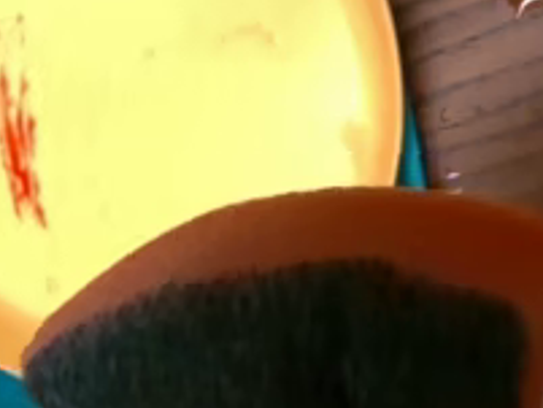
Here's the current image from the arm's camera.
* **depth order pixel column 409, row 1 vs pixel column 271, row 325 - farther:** Pixel column 409, row 1.
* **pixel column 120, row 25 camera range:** 27.6 centimeters.
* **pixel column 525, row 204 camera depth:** 25.5 centimeters.
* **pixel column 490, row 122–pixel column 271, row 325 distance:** 19.0 centimeters.
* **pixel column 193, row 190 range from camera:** 27.9 centimeters.
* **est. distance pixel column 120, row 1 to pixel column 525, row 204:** 13.5 centimeters.
